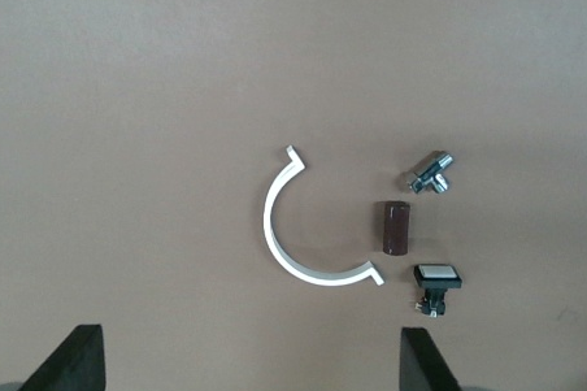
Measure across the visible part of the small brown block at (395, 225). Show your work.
Physical size ≈ 6.4 cm
Opposite edges: (394, 255), (397, 202)
Size in the image = √((397 - 394)² + (255 - 202)²) = 53 px
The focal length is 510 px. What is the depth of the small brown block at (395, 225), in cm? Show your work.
Depth = focal length × physical size / size in the image = 510 × 6.4 / 53 = 61.6 cm
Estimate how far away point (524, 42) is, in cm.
57.7
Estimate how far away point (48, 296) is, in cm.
63.3
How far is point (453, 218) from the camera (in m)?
0.62
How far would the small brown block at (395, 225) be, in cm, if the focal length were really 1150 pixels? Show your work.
Depth = focal length × physical size / size in the image = 1150 × 6.4 / 53 = 138.9 cm
